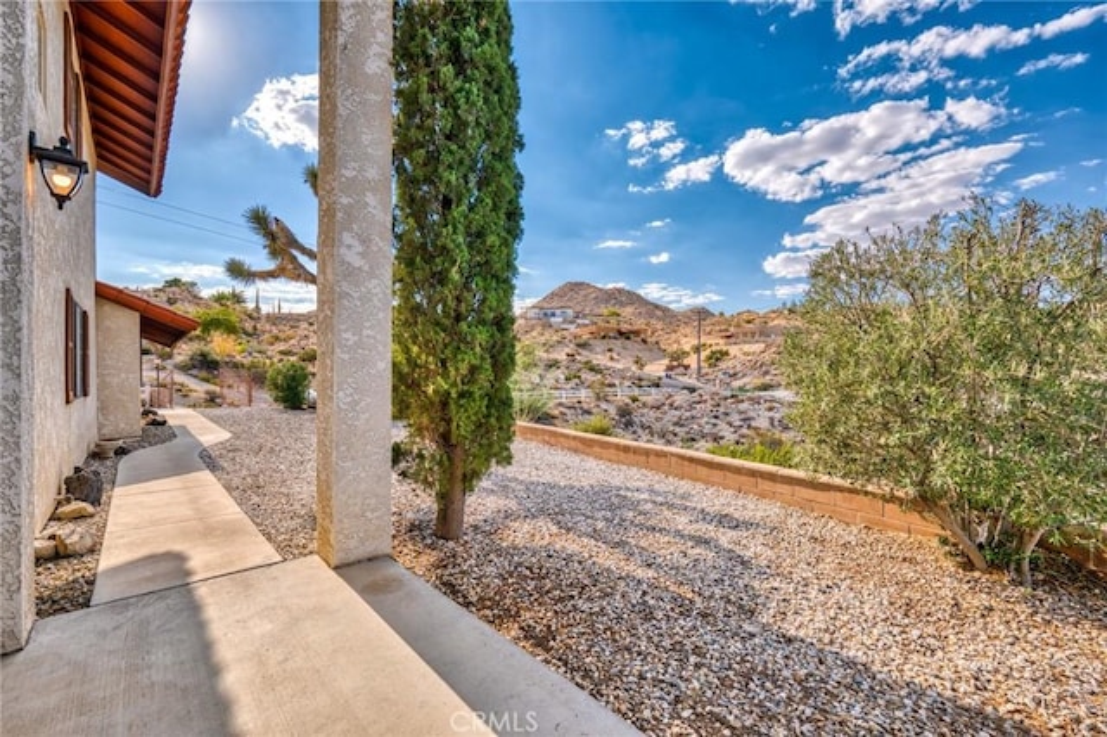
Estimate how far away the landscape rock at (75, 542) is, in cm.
367.2
